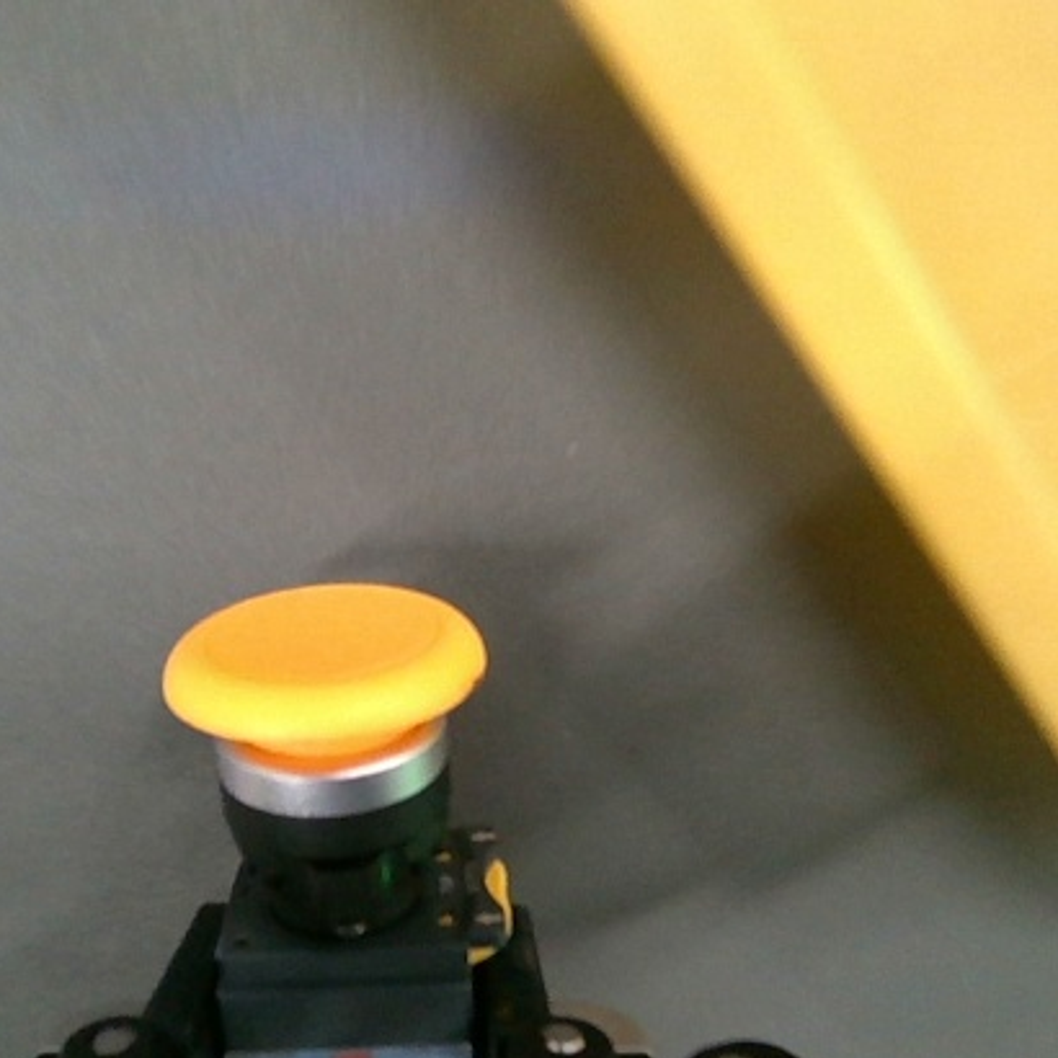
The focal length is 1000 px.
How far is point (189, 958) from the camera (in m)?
0.140
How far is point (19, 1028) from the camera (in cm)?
17.6
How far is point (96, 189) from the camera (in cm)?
13.3
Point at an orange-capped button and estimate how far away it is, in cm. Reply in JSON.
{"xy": [316, 672], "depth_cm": 11.8}
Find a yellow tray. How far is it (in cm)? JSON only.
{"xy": [963, 194], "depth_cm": 13.5}
